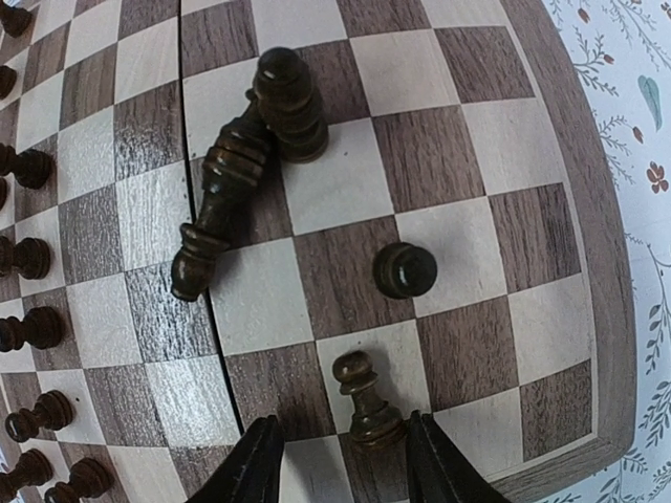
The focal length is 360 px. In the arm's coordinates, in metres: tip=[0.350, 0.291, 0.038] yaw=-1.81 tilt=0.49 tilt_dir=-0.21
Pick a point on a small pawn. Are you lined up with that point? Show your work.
Small pawn: at (379, 427)
Spot straight below the gripper: (342, 424)
Offset right in the picture ≈ 0.010 m
Offset up in the picture ≈ 0.004 m
Picture right, in the arm's axes = (cos(yaw), sin(yaw)) = (cos(-1.81), sin(-1.81)) = (-0.237, -0.972)
Picture up, in the arm's axes = (-sin(yaw), cos(yaw)) = (0.972, -0.237)
Move = offset right × picture right + offset up × picture up = 0.010 × (-0.237, -0.972) + 0.004 × (0.972, -0.237) = (0.002, -0.011) m
Goal = tip + move = (0.350, 0.291) + (0.002, -0.011) = (0.352, 0.280) m
Length of the move = √(0.002² + (-0.011)²) = 0.011 m
Lined up (within 0.02 m)? 0.011 < 0.02, so yes
